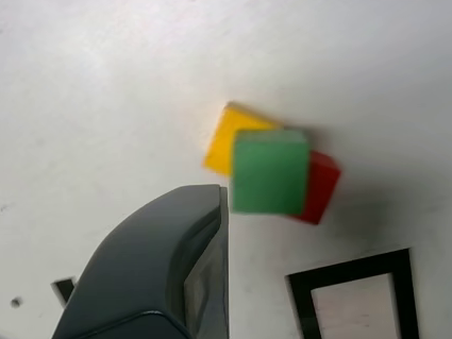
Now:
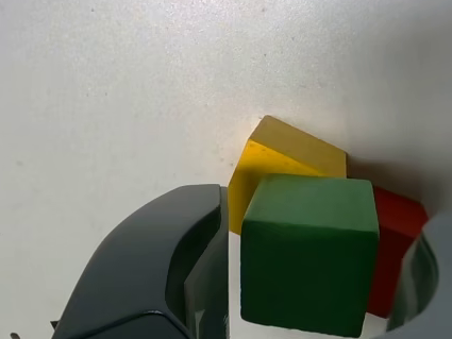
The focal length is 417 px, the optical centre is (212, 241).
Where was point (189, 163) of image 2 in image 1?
[181, 135]
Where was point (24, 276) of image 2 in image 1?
[34, 241]
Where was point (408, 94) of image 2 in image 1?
[325, 83]
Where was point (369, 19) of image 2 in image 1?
[299, 37]
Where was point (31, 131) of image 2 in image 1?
[56, 114]
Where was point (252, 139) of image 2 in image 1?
[234, 105]
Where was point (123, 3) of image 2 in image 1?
[139, 22]
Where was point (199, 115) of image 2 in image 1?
[189, 99]
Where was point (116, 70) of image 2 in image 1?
[130, 68]
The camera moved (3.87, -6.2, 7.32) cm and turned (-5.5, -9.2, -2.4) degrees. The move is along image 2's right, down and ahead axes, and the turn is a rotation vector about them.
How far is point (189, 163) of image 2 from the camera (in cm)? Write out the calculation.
Same point in image 1: (181, 135)
Lens distortion: small
Corrected for the turn = (181, 135) rotated by (5.5, 9.2, 2.4) degrees = (254, 91)
Disparity in y = 91 - 163 = -72 px
Pixels from centre = 91 - 241 = -150 px
Depth = (focal length · move down - pixels from centre · move ahead) / disparity = (417 · (-6.2) - (-150) · 7.32) / (-72) = (-2585.4 - (-1098)) / (-72) = -1487.4 / (-72) = 20.7 cm
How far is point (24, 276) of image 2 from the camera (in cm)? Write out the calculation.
Same point in image 1: (34, 241)
Lens distortion: small
Corrected for the turn = (34, 241) rotated by (5.5, 9.2, 2.4) degrees = (109, 196)
Disparity in x = 109 - 24 = 85 px
Pixels from centre = 109 - 212 = -103 px
Depth = (focal length · move right - pixels from centre · move ahead) / disparity = (417 · 3.87 - (-103) · 7.32) / 85 = (1613.79 - (-753.96)) / 85 = 2367.75 / 85 = 27.9 cm
